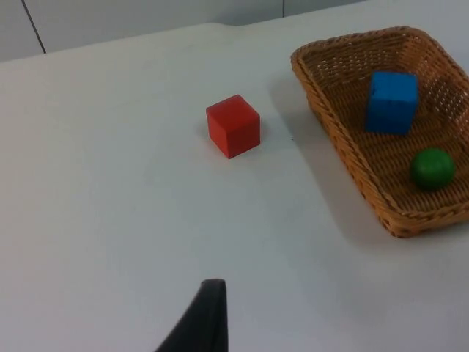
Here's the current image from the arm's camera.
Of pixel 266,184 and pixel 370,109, pixel 266,184 is lower.
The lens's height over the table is 39.4 cm.
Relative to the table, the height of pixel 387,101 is 6.4 cm.
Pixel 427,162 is 5.1 cm above the table.
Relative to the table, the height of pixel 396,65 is 2.4 cm.
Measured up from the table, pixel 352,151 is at 6.0 cm.
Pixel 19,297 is 0.0 cm above the table.
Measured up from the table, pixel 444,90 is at 3.7 cm.
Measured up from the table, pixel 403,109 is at 5.6 cm.
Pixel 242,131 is 3.7 cm above the table.
